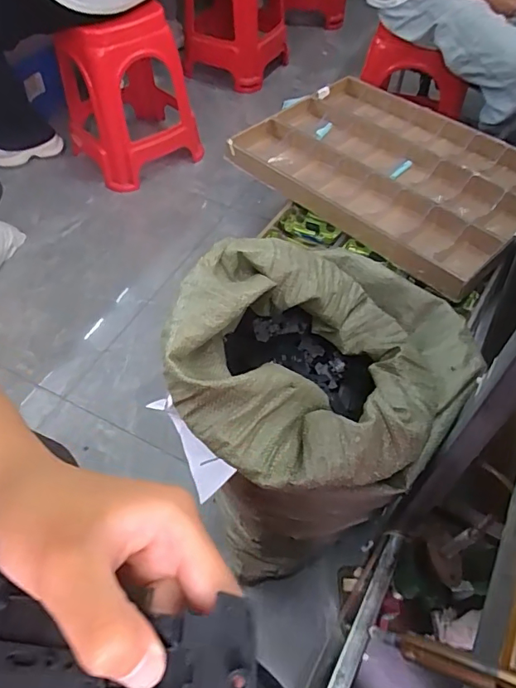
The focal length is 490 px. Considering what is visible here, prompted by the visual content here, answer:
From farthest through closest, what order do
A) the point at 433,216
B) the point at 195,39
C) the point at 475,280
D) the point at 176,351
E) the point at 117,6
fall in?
the point at 195,39, the point at 117,6, the point at 433,216, the point at 475,280, the point at 176,351

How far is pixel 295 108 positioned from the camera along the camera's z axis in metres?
1.314

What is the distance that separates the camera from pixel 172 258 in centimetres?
141.8

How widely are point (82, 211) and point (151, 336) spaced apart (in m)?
0.563

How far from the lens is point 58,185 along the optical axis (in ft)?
5.354

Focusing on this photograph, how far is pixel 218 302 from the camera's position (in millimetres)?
556

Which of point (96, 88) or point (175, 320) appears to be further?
point (96, 88)

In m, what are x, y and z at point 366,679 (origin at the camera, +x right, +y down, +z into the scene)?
(0.184, 0.569, 0.824)

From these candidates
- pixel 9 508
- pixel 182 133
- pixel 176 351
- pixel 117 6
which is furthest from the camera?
pixel 182 133

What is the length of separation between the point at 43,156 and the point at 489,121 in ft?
4.630

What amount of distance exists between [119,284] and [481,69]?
3.533ft

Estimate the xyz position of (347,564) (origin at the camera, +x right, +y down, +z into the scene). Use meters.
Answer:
(0.168, 0.414, 0.912)

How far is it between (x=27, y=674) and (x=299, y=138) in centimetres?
121.5

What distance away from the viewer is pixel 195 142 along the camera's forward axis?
63.24 inches

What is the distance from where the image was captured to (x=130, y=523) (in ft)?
0.567

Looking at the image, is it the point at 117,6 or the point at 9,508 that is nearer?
the point at 9,508

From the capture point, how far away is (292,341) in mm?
766

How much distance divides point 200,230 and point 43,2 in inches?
39.94

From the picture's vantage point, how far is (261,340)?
0.792m

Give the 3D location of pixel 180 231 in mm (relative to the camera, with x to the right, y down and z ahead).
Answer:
(-243, -355, 1531)

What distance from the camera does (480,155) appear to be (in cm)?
116.4

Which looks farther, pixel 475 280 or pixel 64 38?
pixel 64 38

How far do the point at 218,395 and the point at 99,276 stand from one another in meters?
0.968
